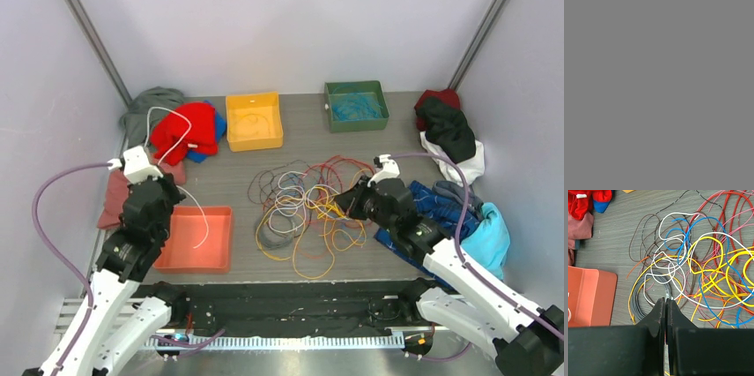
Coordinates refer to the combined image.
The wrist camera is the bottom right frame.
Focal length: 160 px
closest to lens, the surface at 675,200 or the surface at 680,265: The surface at 680,265.
closest to lens, the surface at 627,206 or the grey coil at 637,301: The grey coil at 637,301.
closest to lens, the surface at 651,194 or the surface at 727,327: The surface at 727,327.
closest to lens, the surface at 710,283 or the surface at 661,236: The surface at 710,283.
line length the surface at 680,265 to the grey coil at 637,301: 5.9 inches.
true distance the surface at 627,206 to the surface at 727,327: 16.3 inches.
